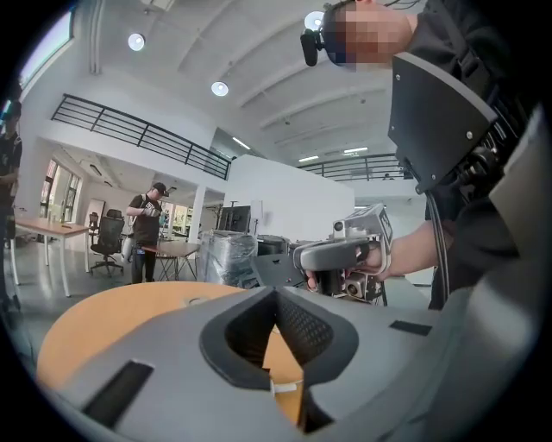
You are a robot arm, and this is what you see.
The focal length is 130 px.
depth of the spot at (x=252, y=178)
4.24 m
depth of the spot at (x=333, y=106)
4.38 m
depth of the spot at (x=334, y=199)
2.65 m
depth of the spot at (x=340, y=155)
6.75 m
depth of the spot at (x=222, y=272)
1.44 m
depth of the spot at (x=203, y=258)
1.63 m
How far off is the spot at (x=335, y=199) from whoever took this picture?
2.62 m
